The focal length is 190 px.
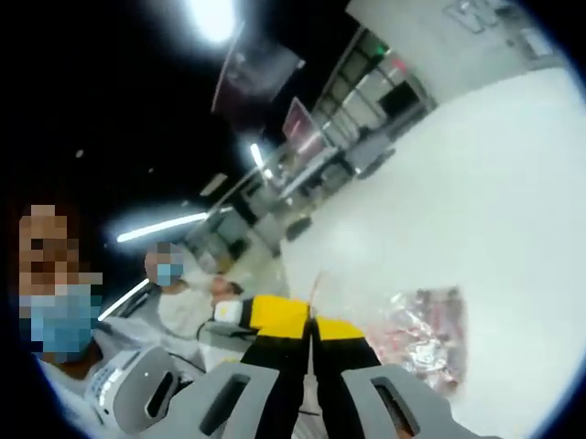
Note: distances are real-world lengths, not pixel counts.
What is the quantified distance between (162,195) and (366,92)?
179.19 inches

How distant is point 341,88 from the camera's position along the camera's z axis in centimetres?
357.5

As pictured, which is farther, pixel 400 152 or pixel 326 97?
pixel 326 97

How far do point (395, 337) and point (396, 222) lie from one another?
7.00 inches

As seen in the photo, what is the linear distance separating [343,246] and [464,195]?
21.2 cm

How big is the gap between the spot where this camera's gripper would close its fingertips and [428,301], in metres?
0.089

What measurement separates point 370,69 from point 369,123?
1320mm

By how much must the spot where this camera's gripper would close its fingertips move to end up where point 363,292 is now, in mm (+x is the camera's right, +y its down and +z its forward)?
(51, 16, 73)

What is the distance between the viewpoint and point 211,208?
4.433 m

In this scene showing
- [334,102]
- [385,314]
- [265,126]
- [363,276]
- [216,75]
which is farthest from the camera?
[334,102]

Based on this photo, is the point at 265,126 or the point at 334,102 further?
the point at 334,102

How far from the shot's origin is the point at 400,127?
76.47 inches

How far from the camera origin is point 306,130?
69.6 centimetres

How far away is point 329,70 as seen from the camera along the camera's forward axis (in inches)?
132.07

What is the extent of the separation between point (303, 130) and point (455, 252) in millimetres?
727

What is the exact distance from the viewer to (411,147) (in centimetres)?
51.6

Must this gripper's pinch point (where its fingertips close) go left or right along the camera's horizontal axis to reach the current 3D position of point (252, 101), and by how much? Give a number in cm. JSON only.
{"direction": "left", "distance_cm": 24.4}

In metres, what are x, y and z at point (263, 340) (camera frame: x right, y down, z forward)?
(-0.020, 0.053, 0.078)

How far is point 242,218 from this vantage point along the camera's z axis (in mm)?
4411

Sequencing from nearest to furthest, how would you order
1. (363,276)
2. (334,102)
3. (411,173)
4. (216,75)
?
(363,276) → (411,173) → (216,75) → (334,102)

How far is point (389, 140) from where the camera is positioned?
194.4 centimetres

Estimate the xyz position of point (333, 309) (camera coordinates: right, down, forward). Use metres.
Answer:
(0.032, 0.095, 0.211)

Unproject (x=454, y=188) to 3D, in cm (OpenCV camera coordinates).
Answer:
(20.5, -5.4, 20.8)

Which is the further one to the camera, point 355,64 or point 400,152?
point 355,64

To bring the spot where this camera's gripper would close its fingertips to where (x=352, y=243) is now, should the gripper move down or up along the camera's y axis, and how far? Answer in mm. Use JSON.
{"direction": "up", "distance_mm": 29}

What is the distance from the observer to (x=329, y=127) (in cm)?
472.3

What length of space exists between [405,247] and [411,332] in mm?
112
